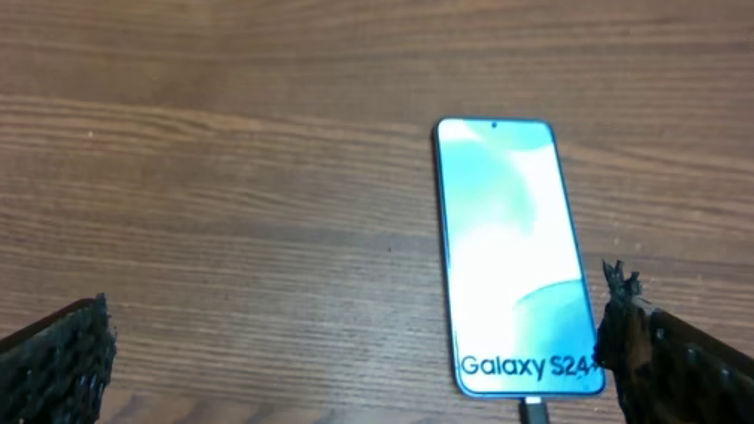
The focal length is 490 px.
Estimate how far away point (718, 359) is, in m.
0.072
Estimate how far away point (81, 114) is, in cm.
29.9
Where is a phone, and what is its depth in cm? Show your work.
Location: (520, 311)
Opposite edges: (507, 119), (531, 394)
Apparent span = √((531 − 507)² + (394 − 119)²) = 276 px
Physical span ≈ 15.7 cm
Depth = focal length × physical span ÷ apparent span = 490 × 15.7 ÷ 276 = 27.9 cm
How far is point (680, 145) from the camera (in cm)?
31.5
